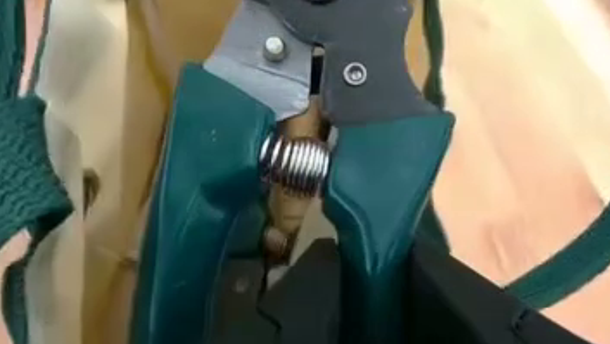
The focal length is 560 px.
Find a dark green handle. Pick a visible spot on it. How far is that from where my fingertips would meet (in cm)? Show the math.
Where the fingertips would meet: pixel (371, 262), depth ≈ 10.9 cm
Dark green handle: pixel (220, 121), depth ≈ 10.2 cm
Forward = object depth − fingertip depth = 10.2 − 10.9 = -0.7 cm
Right of the fingertips ≈ -2.8 cm
Down from the fingertips ≈ -2.7 cm
Straight-line distance = √(forward² + right² + down²) = √((-0.7)² + (-2.8)² + (-2.7)²) = 4.0 cm
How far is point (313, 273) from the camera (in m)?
0.087
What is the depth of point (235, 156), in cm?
10.0
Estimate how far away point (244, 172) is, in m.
0.099
